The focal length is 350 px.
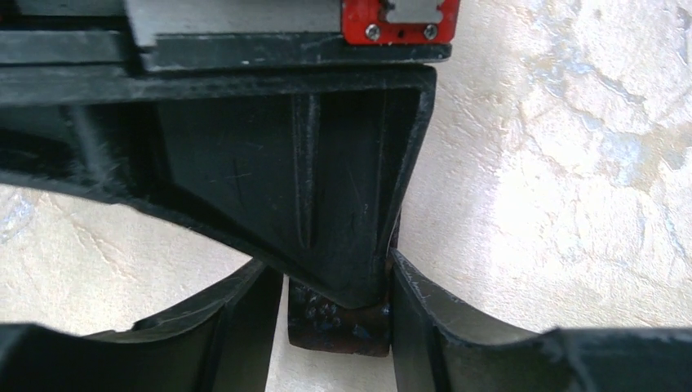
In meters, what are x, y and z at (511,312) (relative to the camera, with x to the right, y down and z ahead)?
(0.069, 0.050, 0.151)

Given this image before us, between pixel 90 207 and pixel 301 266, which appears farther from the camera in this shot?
pixel 90 207

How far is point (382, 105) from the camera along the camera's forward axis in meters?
0.075

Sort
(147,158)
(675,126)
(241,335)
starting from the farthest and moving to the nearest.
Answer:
(675,126) > (241,335) > (147,158)

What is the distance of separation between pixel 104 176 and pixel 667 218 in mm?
201

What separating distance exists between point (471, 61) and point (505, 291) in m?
0.104

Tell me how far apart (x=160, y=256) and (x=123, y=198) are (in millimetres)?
110

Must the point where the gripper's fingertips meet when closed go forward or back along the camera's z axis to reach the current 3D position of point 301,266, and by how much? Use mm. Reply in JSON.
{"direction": "back", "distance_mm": 48}

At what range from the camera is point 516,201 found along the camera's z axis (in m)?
0.154

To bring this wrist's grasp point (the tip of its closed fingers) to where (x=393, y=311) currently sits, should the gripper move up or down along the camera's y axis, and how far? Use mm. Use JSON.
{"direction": "down", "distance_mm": 18}

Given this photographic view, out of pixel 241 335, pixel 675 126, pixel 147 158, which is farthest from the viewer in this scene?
pixel 675 126

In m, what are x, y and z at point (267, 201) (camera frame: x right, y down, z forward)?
(-0.020, 0.001, 0.084)

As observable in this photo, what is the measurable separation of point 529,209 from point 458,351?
11.6 centimetres

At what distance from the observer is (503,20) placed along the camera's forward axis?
0.162 m

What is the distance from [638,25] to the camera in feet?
0.516

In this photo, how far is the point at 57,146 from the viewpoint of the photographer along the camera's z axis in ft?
0.198

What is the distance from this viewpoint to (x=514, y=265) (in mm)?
152

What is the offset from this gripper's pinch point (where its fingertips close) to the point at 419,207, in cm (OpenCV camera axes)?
(3.8, -2.0, 0.9)

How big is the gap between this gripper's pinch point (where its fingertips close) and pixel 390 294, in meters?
0.032

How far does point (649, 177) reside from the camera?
0.497ft

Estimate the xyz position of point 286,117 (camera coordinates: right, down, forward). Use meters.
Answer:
(-0.013, -0.017, 0.073)

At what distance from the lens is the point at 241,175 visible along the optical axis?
78 mm

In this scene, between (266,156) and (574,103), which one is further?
(574,103)

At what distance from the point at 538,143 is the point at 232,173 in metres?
0.136

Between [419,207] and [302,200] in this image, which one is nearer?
[302,200]

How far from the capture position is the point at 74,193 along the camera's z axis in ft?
0.204

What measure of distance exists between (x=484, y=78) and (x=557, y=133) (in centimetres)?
4.1
